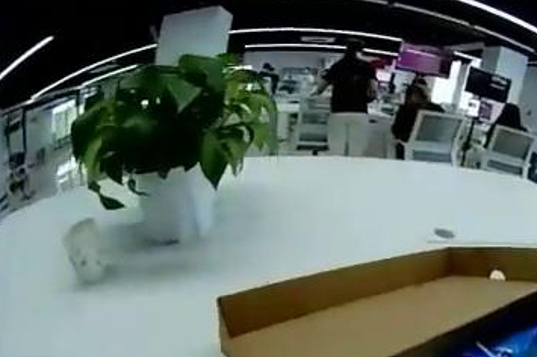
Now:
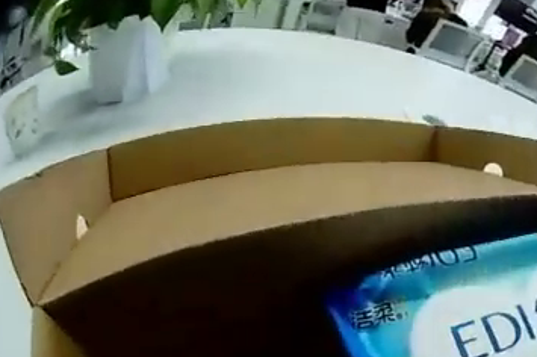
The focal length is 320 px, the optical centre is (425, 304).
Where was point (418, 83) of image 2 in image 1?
[418, 189]
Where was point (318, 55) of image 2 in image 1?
[329, 181]
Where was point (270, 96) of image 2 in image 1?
[307, 233]
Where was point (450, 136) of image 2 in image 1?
[459, 255]
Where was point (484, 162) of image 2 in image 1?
[489, 270]
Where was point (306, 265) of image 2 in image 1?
out of view
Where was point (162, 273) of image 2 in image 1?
out of view
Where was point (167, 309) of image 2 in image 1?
out of view
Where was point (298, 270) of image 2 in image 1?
out of view
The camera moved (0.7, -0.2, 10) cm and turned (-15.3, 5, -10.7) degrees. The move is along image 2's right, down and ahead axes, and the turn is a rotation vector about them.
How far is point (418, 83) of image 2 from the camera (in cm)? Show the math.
Same point in image 1: (418, 189)
Lens distortion: too large to triangulate
Depth ≈ 53.6 cm
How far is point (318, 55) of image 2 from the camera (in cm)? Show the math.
Same point in image 1: (329, 181)
Lens distortion: too large to triangulate
Depth ≈ 47.8 cm
